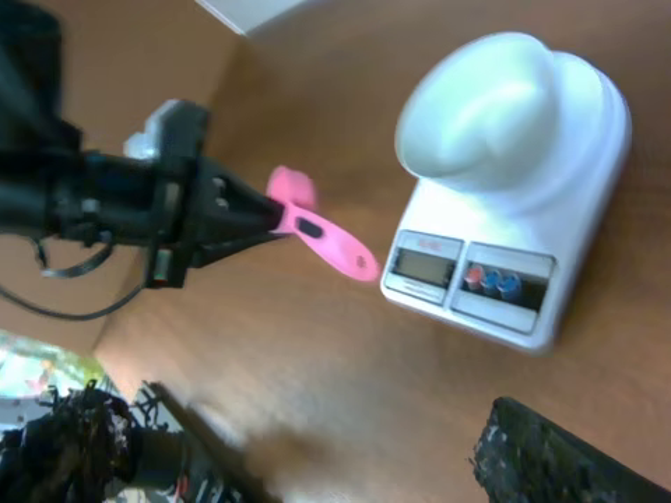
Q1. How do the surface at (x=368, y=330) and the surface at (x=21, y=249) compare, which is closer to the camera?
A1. surface at (x=368, y=330)

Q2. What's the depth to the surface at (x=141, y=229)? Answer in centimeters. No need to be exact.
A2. 27

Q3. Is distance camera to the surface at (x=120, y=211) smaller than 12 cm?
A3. No.

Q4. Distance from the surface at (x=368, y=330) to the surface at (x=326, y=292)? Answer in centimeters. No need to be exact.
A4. 8

